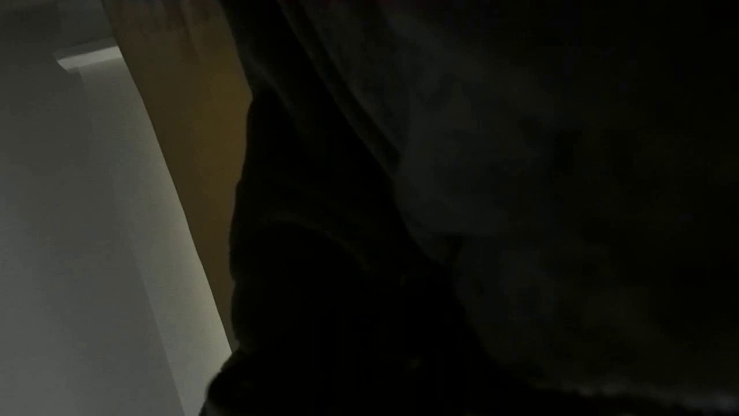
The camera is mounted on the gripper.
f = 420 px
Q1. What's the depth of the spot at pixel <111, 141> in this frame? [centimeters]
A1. 90.8

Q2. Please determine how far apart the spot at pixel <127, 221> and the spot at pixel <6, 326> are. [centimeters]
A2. 29.9

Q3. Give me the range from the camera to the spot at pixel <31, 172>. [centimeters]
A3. 88.4

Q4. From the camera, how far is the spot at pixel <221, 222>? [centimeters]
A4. 79.0

